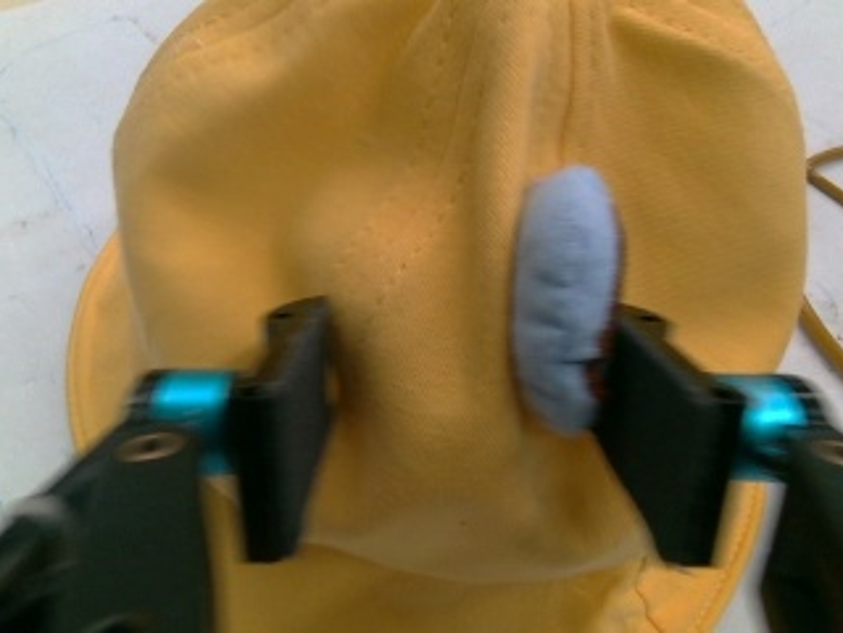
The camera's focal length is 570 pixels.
To grasp the pale blue fuzzy ear, what opening width is needed? -> 14 millimetres
What is the maximum extent of the pale blue fuzzy ear? -> 39 millimetres
Find the depth of the pale blue fuzzy ear. -> 80 millimetres
